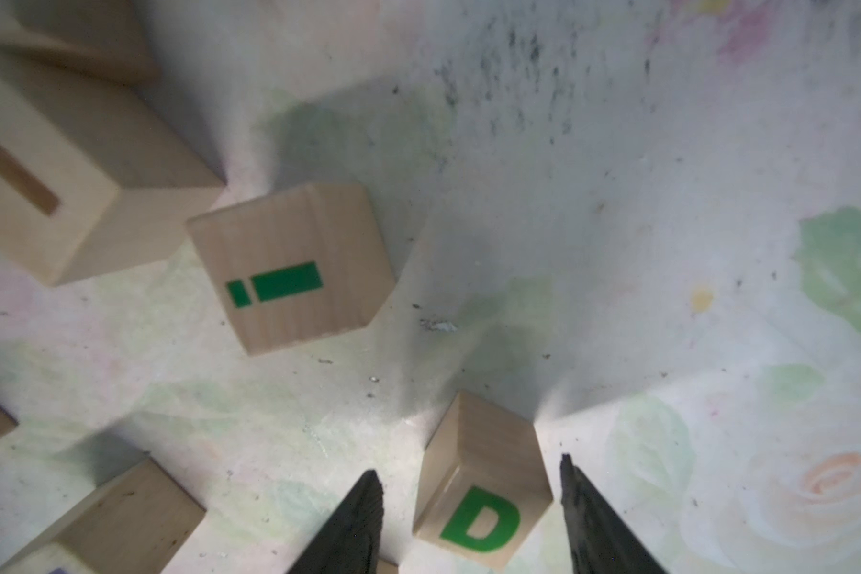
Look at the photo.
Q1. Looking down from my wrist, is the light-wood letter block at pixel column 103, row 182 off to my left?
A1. yes

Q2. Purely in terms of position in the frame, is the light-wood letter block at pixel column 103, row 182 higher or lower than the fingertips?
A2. higher

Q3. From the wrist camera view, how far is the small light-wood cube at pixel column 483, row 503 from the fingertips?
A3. approx 10 mm

